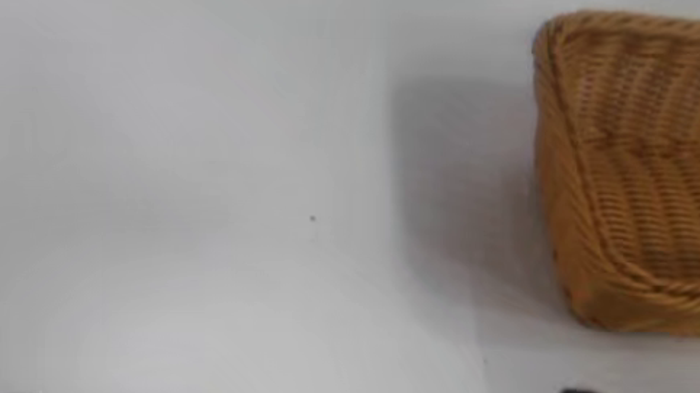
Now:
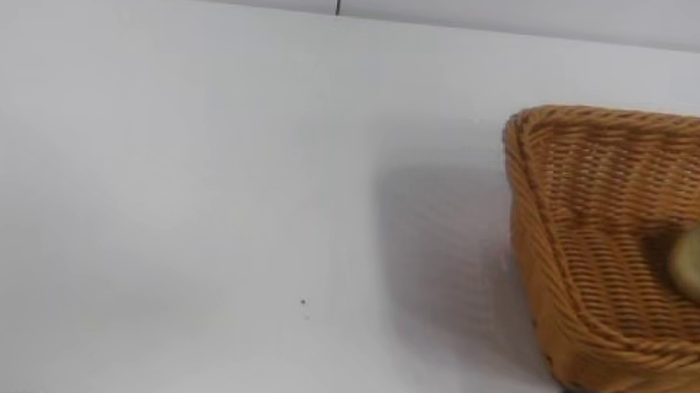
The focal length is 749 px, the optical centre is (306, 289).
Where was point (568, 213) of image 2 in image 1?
[597, 134]
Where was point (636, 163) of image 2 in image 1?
[676, 77]
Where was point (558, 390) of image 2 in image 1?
[575, 325]
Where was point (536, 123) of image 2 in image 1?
[570, 32]
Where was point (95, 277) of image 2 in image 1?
[88, 198]
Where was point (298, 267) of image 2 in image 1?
[304, 190]
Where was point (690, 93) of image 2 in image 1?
out of view
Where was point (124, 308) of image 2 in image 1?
[119, 232]
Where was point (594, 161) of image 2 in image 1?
[630, 75]
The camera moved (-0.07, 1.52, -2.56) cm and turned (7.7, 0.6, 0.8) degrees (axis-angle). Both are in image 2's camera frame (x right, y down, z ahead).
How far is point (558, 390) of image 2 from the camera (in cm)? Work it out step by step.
Match in image 1: (575, 325)
Lens distortion: small
Corrected for the turn = (575, 325) rotated by (-7.7, -0.6, -0.8) degrees = (571, 423)
Disparity in y = 423 − 390 = 33 px
Pixels from centre = 423 − 289 = 134 px
Depth = (focal length × move down − pixels from centre × move ahead) ÷ disparity = (749 × 1.52 − 134 × (-2.56)) ÷ 33 = (1138.48 − (-343.04)) ÷ 33 = 1481.52 ÷ 33 = 44.9 cm
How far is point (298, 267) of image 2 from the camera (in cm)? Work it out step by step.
Match in image 1: (304, 190)
Lens distortion: small
Corrected for the turn = (304, 190) rotated by (-7.7, -0.6, -0.8) degrees = (296, 291)
Disparity in y = 291 − 267 = 24 px
Pixels from centre = 291 − 289 = 2 px
Depth = (focal length × move down − pixels from centre × move ahead) ÷ disparity = (749 × 1.52 − 2 × (-2.56)) ÷ 24 = (1138.48 − (-5.12)) ÷ 24 = 1143.6 ÷ 24 = 47.6 cm
